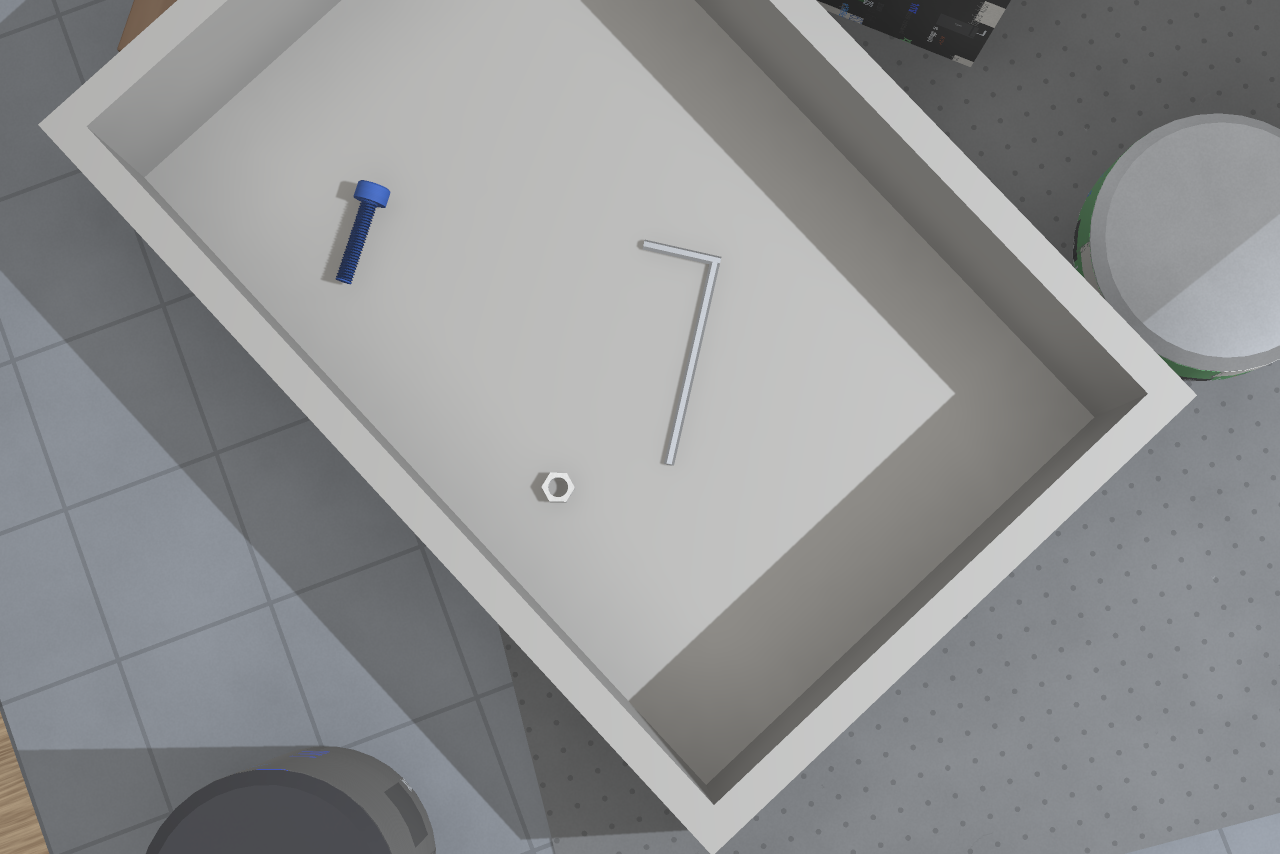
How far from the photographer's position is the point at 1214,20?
0.695 metres

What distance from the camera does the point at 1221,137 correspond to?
656 millimetres

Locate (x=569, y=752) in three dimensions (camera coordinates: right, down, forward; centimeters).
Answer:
(-2.3, 10.8, 67.2)

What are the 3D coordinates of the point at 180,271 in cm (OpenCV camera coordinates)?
(-13.9, -4.7, 61.1)

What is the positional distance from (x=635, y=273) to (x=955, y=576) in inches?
6.24

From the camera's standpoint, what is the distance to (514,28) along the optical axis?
692 millimetres

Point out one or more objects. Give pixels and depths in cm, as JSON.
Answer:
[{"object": "bolt", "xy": [361, 225], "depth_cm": 67.8}, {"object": "nut", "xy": [550, 480], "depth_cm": 67.2}]

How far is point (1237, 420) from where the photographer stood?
682 mm

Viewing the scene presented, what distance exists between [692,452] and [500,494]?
0.066m

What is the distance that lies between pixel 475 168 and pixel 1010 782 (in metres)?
0.273

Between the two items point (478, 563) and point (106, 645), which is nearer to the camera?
point (478, 563)

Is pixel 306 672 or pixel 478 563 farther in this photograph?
pixel 306 672

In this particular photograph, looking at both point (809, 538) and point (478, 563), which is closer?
point (478, 563)

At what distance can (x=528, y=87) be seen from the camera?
69.0 cm

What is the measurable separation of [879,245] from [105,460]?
0.272 m

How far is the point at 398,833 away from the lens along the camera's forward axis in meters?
0.593

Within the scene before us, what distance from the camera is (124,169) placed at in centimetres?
61.4

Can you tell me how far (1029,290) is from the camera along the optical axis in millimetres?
628
